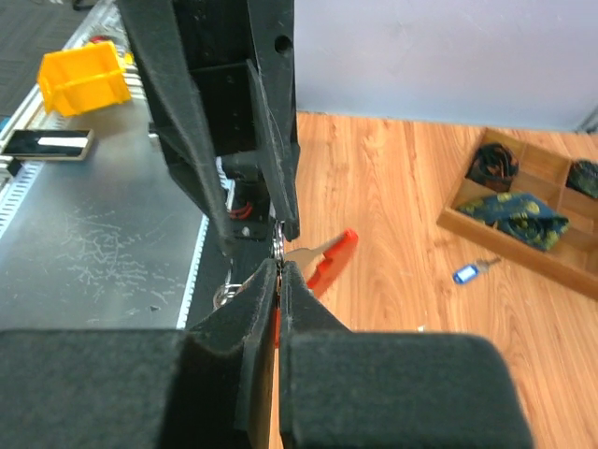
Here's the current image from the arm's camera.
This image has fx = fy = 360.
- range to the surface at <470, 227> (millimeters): 633
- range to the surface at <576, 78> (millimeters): 779
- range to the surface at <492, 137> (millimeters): 750
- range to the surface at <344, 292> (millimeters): 591
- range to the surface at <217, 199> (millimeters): 147
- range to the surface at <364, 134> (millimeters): 799
